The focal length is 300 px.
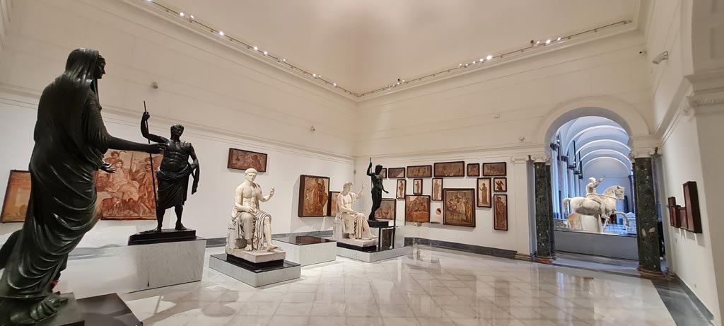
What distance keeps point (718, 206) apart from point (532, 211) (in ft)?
18.7

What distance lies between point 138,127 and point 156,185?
1.76 meters

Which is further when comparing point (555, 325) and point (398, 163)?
point (398, 163)

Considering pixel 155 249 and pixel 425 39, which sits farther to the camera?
pixel 425 39

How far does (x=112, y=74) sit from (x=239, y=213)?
583 centimetres

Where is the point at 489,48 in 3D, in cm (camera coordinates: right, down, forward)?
(487, -437, 1139)

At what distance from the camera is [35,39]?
731cm

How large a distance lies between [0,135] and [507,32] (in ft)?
48.0

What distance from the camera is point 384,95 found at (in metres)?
14.6

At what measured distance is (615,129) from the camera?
67.1ft

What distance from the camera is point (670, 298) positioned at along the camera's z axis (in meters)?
5.95

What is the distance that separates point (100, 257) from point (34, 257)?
327cm

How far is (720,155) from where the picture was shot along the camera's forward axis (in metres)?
4.57

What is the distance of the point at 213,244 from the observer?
989 cm

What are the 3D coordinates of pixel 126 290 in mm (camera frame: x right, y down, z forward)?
(-4031, 2176, 5105)

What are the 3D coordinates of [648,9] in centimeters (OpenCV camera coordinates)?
(738, -395, 769)

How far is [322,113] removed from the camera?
46.3 feet

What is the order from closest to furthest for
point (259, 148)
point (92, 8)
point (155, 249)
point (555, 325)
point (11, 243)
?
point (11, 243)
point (555, 325)
point (155, 249)
point (92, 8)
point (259, 148)

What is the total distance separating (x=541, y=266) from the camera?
341 inches

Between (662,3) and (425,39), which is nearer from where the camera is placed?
(662,3)

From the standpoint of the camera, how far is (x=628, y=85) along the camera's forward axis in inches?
341

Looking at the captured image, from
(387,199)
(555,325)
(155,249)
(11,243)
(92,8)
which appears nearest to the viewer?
(11,243)

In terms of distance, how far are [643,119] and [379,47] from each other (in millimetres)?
9854
